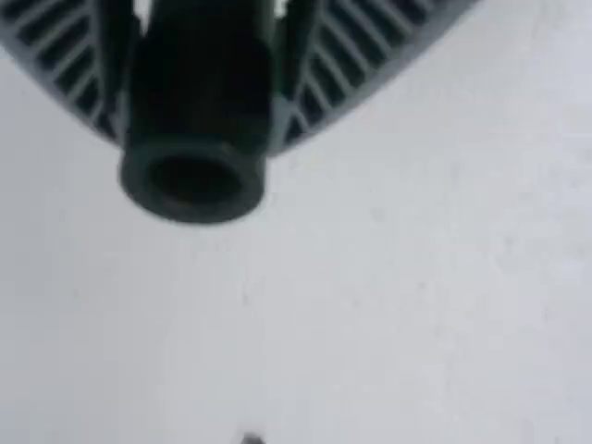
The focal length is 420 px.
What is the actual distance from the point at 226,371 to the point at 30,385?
0.12m

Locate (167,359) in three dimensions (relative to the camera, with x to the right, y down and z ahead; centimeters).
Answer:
(-8.4, 8.3, 25.3)

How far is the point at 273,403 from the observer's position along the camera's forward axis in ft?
0.79

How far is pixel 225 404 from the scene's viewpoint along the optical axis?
0.24 m

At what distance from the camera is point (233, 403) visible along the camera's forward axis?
9.54 inches

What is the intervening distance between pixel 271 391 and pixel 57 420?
123 mm

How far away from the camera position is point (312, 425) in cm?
23.6

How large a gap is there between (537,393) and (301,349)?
5.39 inches

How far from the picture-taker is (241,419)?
0.784ft

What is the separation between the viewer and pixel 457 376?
243 millimetres

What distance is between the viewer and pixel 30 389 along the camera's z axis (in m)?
0.25

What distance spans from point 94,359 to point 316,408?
0.14m

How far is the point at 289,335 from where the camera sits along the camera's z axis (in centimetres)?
25.6

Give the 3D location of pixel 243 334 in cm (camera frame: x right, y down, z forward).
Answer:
(-3.9, 6.9, 25.8)

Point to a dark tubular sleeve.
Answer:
[195,177]
